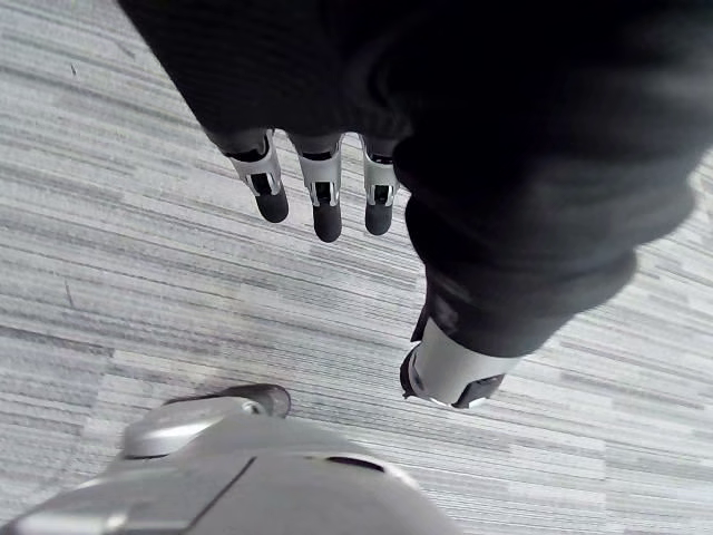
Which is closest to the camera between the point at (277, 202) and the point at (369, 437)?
the point at (277, 202)

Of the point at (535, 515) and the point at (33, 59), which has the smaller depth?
the point at (33, 59)

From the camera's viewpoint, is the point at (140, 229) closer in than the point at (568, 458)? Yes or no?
yes

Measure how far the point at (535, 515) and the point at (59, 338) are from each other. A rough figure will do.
82 centimeters

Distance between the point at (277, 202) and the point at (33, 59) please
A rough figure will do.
64 centimeters

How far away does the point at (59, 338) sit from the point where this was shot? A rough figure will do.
45 centimeters

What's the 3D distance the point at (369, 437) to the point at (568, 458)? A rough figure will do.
42 centimeters

